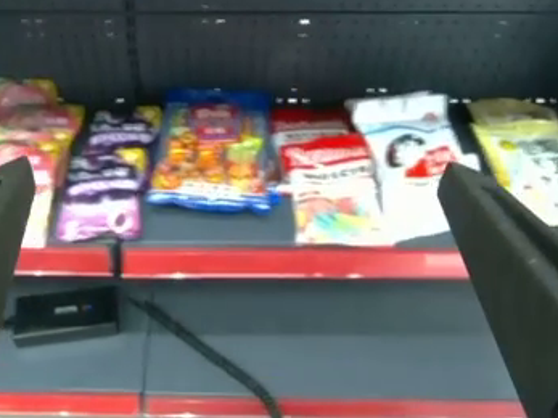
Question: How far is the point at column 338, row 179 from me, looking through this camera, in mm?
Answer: I'd estimate 715 mm.

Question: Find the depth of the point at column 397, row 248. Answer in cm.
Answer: Roughly 69.9 cm from the viewpoint.

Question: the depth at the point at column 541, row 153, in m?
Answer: I'd say 0.806 m.

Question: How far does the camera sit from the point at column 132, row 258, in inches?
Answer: Maybe 25.5 in.

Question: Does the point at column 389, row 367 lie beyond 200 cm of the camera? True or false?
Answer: false

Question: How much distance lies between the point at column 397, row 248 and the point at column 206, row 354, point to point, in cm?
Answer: It comes to 43.6 cm.

